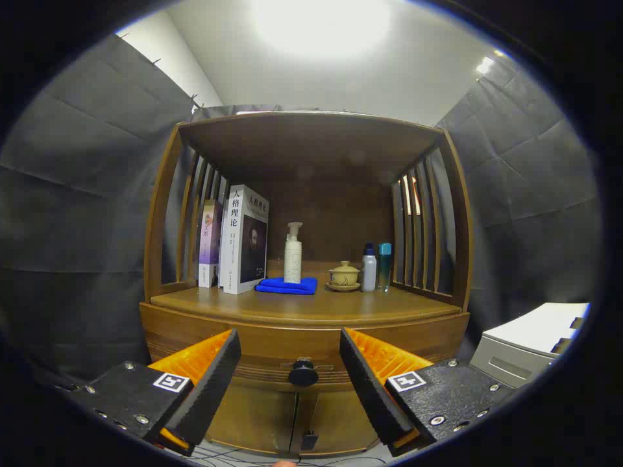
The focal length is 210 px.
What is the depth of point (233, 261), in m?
0.43
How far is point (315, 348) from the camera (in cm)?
25.1
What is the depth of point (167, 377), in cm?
6.2
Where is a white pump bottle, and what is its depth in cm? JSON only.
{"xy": [293, 245], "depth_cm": 53.1}
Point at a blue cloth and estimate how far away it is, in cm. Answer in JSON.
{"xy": [273, 286], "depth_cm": 47.5}
